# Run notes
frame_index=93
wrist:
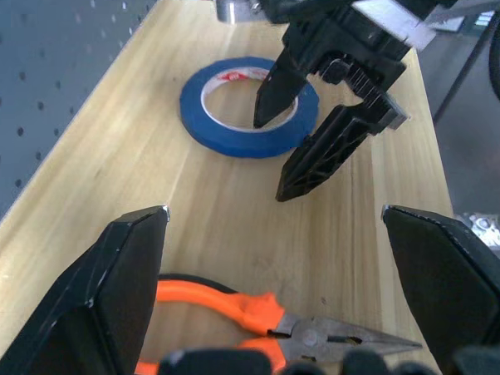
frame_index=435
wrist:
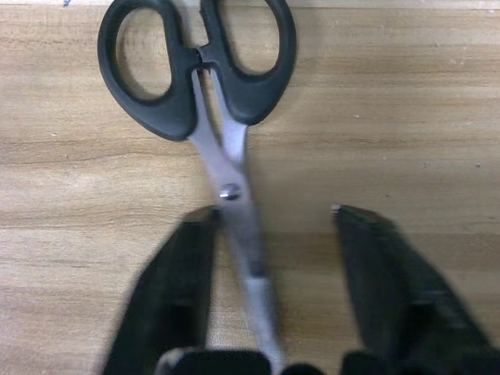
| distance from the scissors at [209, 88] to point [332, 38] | 46 mm. |
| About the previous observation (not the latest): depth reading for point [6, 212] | 210 mm. |
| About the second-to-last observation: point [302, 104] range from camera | 263 mm. |
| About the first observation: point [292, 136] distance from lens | 245 mm. |
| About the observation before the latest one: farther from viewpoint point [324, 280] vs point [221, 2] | Point [324, 280]. |
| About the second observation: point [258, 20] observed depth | 113 mm. |
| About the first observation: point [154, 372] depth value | 136 mm. |
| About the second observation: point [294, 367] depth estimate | 61 mm. |
